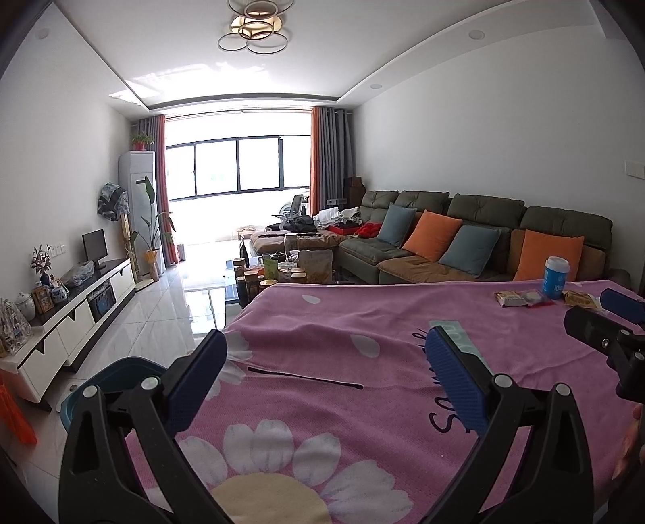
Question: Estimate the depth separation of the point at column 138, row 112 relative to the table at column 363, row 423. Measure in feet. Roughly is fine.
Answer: 6 feet

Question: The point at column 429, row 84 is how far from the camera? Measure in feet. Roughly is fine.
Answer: 6 feet

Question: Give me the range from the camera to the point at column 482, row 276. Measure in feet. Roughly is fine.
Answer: 4 feet

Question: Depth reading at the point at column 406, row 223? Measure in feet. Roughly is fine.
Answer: 7 feet

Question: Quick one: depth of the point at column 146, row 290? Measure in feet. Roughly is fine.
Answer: 7 feet

